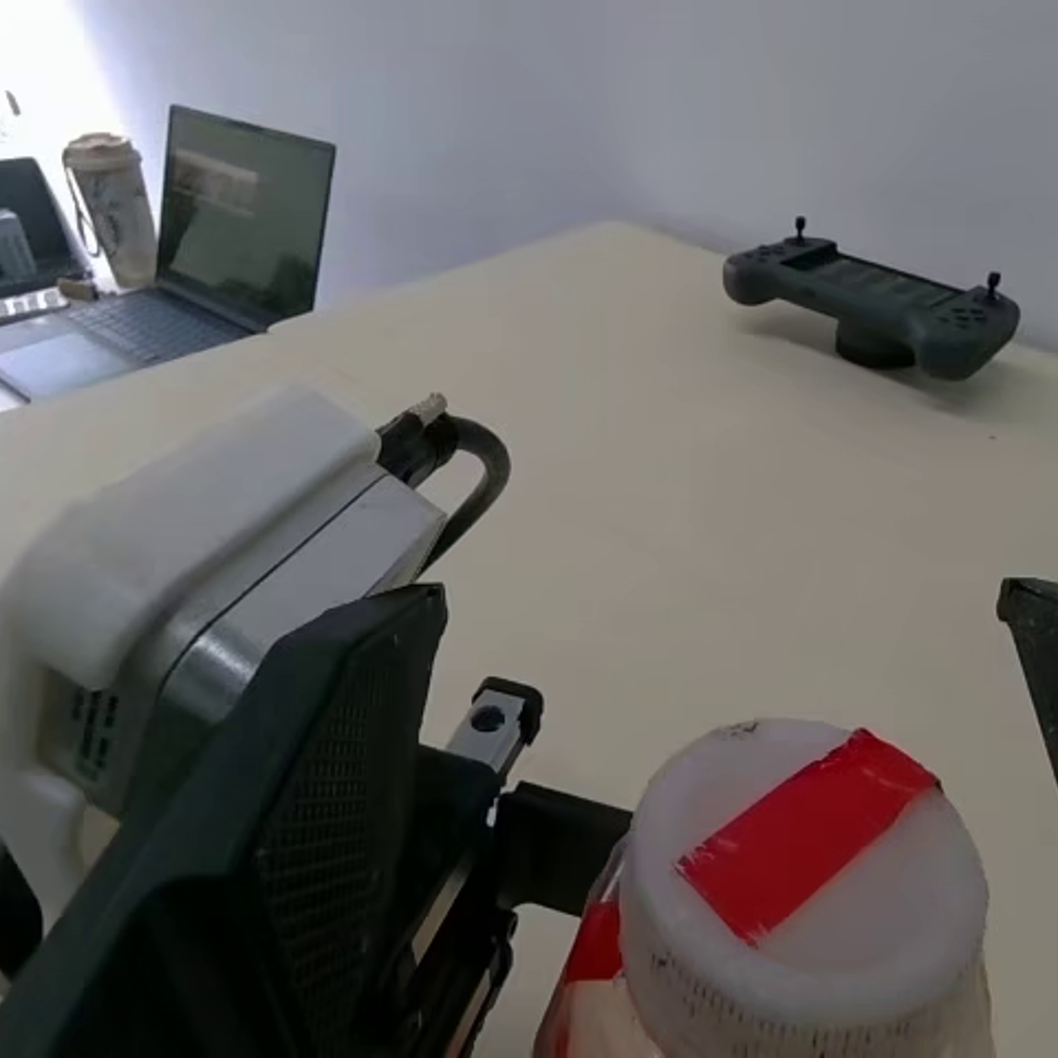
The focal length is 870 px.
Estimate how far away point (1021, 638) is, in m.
0.100
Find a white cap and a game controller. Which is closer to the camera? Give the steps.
White cap: pixel (871, 970), depth ≈ 8.3 cm
Game controller: pixel (900, 320), depth ≈ 57.6 cm
Compare the depths: 8.3 < 57.6
Closer: white cap
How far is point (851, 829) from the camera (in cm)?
9.5
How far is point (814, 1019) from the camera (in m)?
0.080
